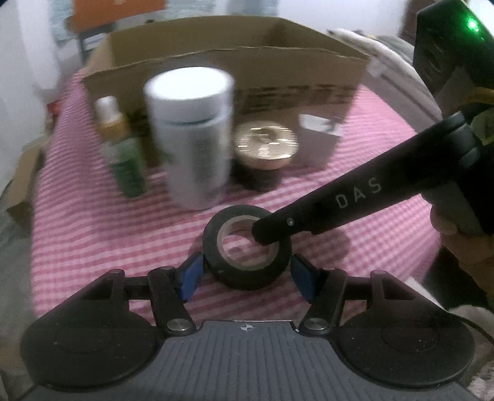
<question>Estimate the distance that separates the green dropper bottle located at (x=123, y=160) and the pink checked cloth located at (x=93, y=234).
[1] 0.070 metres [2] 0.203 metres [3] 0.345 metres [4] 0.119 metres</question>
<answer>1</answer>
<question>Estimate the distance that separates the black tape roll located at (x=247, y=251) and the cardboard box located at (x=235, y=65).
[1] 0.149 metres [2] 0.320 metres</question>
<answer>1</answer>
<question>Estimate the distance that separates the white plug adapter located at (x=318, y=142) and the white bottle located at (x=193, y=139).
[1] 0.263 metres [2] 0.127 metres</question>
<answer>2</answer>
<question>Okay, the white bottle located at (x=193, y=139) versus the black tape roll located at (x=247, y=251): which one's closer to the camera?
[1] the black tape roll [2] the white bottle</question>
<answer>2</answer>
<question>What's the grasp width for the gold-lidded jar located at (x=265, y=145)?
[1] 0.033 metres [2] 0.069 metres [3] 0.047 metres [4] 0.099 metres</question>
<answer>3</answer>
<question>What depth would a depth sensor at the camera report for the green dropper bottle located at (x=123, y=160)?
[1] 0.159 metres [2] 0.350 metres</question>
<answer>1</answer>
